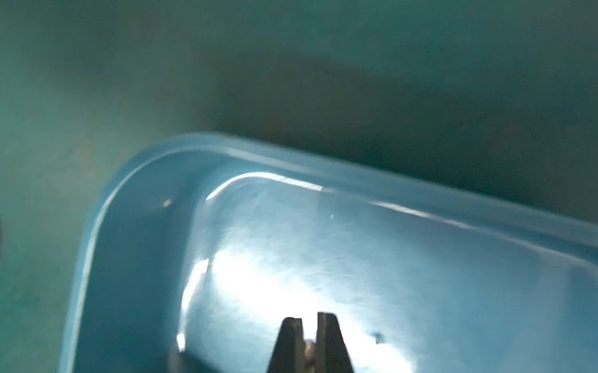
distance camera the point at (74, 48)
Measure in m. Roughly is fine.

0.19 m or so.

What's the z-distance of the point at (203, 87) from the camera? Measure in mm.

Estimated at 180 mm.

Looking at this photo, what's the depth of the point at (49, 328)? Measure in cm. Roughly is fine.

Looks like 21 cm.

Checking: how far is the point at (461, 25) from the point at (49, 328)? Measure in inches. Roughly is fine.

It comes to 11 in.

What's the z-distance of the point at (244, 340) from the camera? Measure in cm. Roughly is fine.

Somewhere near 19 cm.

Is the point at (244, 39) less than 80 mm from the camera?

No

